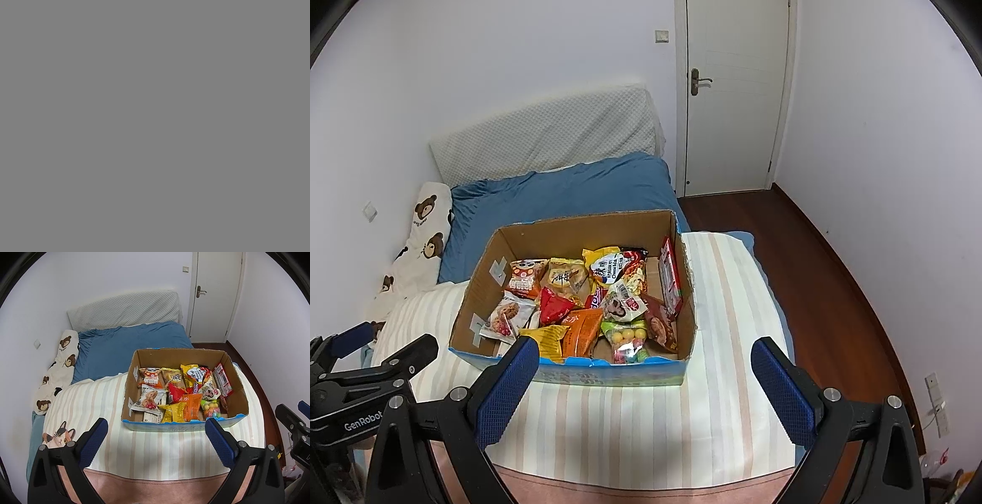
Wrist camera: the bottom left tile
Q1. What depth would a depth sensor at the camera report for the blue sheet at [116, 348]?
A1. ~44.9 inches

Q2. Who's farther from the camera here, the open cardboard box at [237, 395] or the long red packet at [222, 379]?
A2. the long red packet

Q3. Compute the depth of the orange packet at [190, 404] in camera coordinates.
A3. ~13.4 inches

